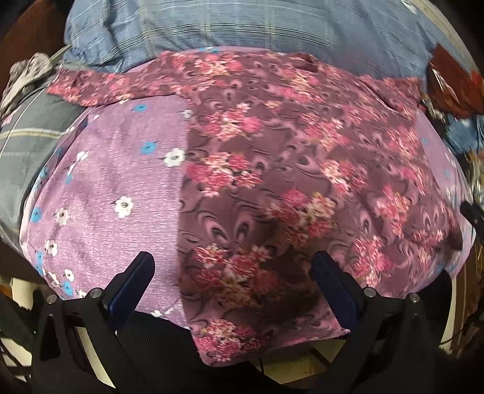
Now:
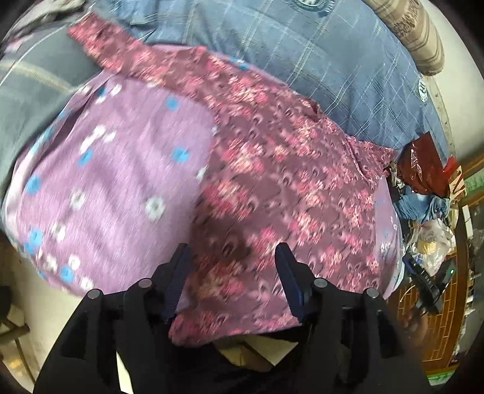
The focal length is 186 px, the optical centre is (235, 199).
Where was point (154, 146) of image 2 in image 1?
[123, 149]
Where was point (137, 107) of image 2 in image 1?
[110, 123]
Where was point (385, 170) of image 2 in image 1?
[419, 105]
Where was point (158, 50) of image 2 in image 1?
[132, 73]
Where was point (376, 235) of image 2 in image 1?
[435, 177]
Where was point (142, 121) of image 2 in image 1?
[113, 132]
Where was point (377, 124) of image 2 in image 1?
[386, 54]
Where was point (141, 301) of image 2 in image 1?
on the gripper
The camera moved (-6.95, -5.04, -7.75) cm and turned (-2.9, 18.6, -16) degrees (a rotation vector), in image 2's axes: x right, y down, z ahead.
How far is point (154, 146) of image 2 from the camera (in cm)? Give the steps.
In image 1: (123, 149)
Lens distortion: too large to triangulate
Depth ≈ 22.8 cm
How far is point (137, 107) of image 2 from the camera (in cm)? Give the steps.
In image 1: (110, 123)
Lens distortion: too large to triangulate
Depth ≈ 23.4 cm
